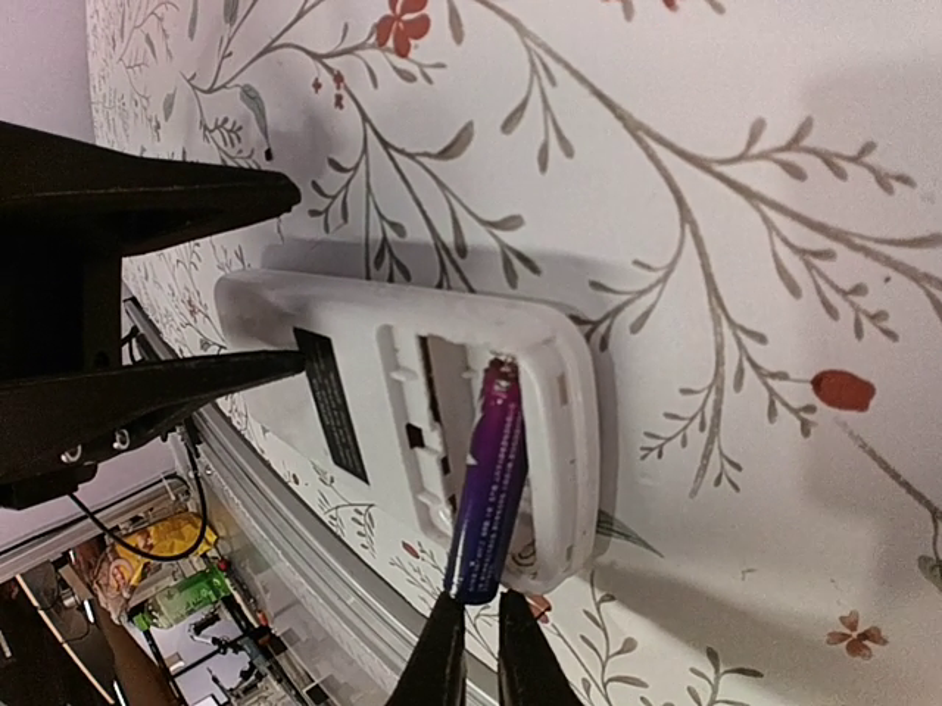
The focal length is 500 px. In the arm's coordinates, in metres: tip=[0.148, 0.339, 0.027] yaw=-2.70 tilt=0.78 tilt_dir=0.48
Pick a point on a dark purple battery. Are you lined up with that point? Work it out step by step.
Dark purple battery: at (495, 477)
Spot straight below the gripper: (539, 556)
Error right in the picture ≈ 0.002 m
Error up in the picture ≈ 0.037 m
Picture right, in the arm's axes = (cos(yaw), sin(yaw)) = (cos(-2.70), sin(-2.70)) = (-0.904, -0.427)
Picture up, in the arm's axes = (-sin(yaw), cos(yaw)) = (0.427, -0.904)
Move = error right · picture right + error up · picture up = 0.002 · (-0.904, -0.427) + 0.037 · (0.427, -0.904) = (0.014, -0.034) m
Target = tip + move = (0.148, 0.339) + (0.014, -0.034) = (0.162, 0.305) m
Distance to move = √(0.014² + (-0.034)²) = 0.037 m
Lined up (within 0.02 m)? 0.037 ≥ 0.02, so no
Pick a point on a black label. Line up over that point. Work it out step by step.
Black label: at (326, 381)
Spot straight below the gripper: (539, 556)
Error right in the picture ≈ -0.046 m
Error up in the picture ≈ 0.036 m
Picture right, in the arm's axes = (cos(yaw), sin(yaw)) = (cos(-2.70), sin(-2.70)) = (-0.904, -0.427)
Picture up, in the arm's axes = (-sin(yaw), cos(yaw)) = (0.427, -0.904)
Move = error right · picture right + error up · picture up = -0.046 · (-0.904, -0.427) + 0.036 · (0.427, -0.904) = (0.057, -0.013) m
Target = tip + move = (0.148, 0.339) + (0.057, -0.013) = (0.205, 0.326) m
Distance to move = √(0.057² + (-0.013)²) = 0.058 m
Lined up already (within 0.02 m)? 0.058 ≥ 0.02, so no
